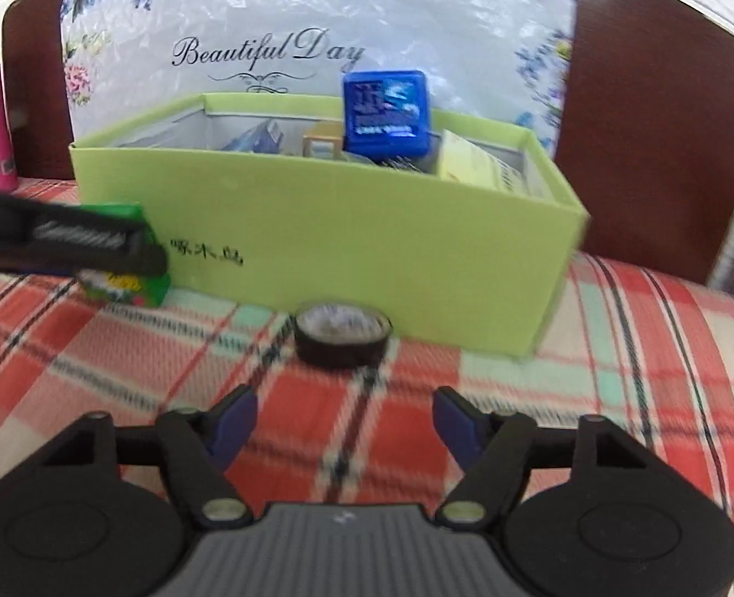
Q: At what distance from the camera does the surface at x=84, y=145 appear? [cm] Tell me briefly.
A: Approximately 19.2 centimeters.
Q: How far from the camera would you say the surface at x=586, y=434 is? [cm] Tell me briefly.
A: Around 8.0 centimeters.
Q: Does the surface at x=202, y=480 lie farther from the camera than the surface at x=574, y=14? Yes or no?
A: no
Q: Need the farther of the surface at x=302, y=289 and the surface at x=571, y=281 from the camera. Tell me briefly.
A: That's the surface at x=571, y=281.
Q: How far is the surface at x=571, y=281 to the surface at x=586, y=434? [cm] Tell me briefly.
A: Straight line: 21.7 centimeters.
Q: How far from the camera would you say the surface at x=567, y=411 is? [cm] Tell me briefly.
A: The surface at x=567, y=411 sits about 18.3 centimeters away.
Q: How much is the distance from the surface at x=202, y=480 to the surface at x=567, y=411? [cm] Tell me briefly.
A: About 17.8 centimeters.
